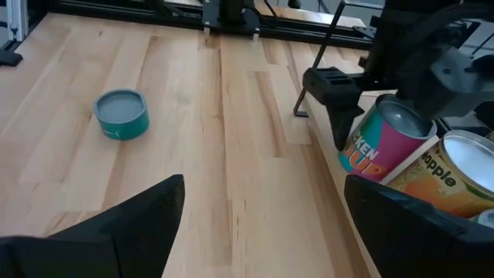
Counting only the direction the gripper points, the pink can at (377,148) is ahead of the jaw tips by 15.8 cm.
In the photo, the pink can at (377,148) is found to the right of the gripper.
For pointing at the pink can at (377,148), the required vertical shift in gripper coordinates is down.
